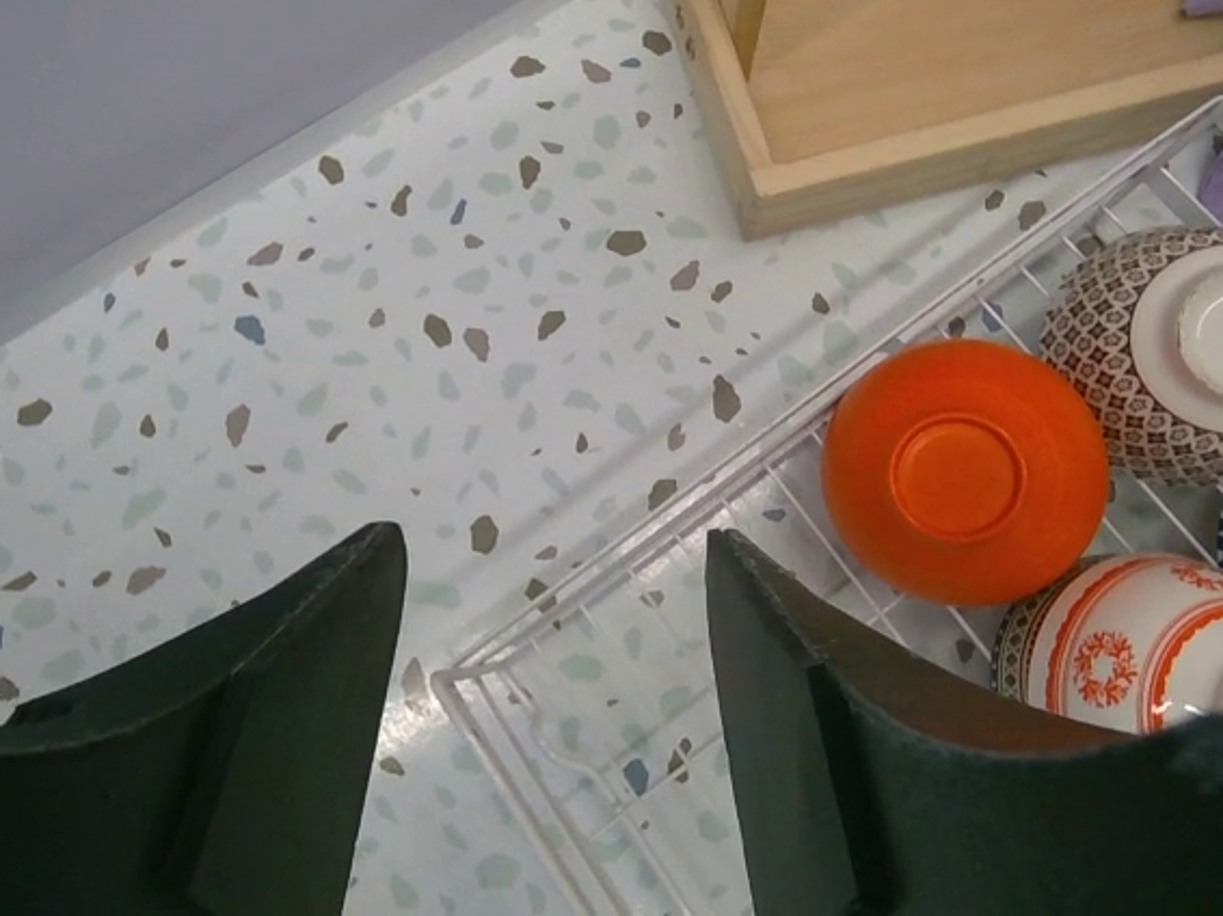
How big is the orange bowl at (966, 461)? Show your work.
Real span ≈ 10.5 cm
Edge pixels: (965, 340), (965, 603)
Apparent span = 603 − 340 = 263 px
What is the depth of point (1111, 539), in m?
0.408
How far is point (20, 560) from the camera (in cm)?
42.8
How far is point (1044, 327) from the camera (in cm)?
38.1
